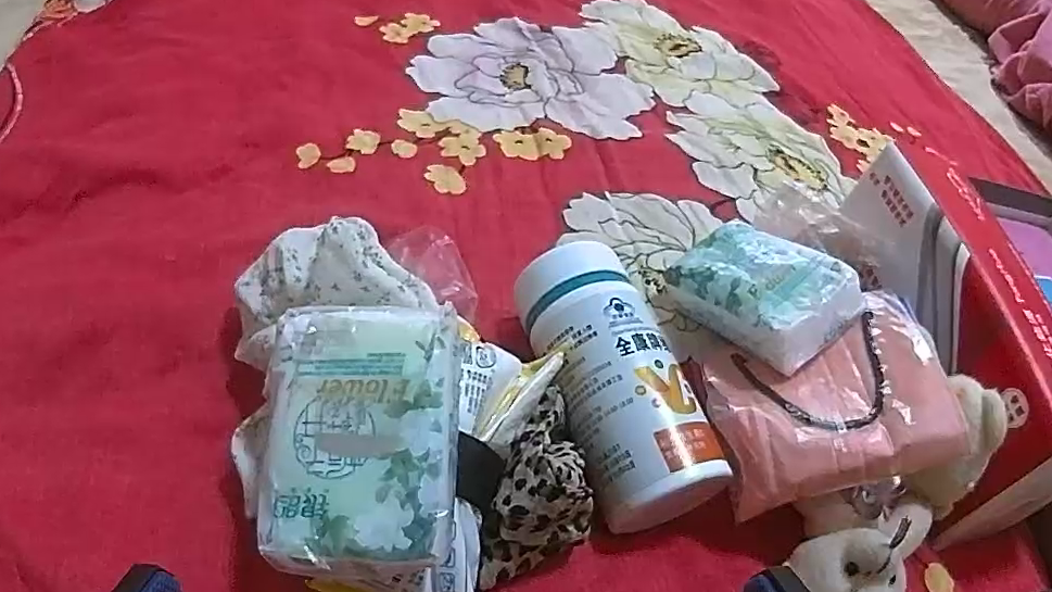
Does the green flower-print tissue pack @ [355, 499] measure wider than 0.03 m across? Yes.
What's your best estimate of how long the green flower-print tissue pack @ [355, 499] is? Around 0.078 m.
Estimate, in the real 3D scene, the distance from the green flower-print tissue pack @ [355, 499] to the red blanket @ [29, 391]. Around 0.166 m.
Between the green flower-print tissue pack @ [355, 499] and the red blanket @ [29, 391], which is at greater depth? The red blanket.
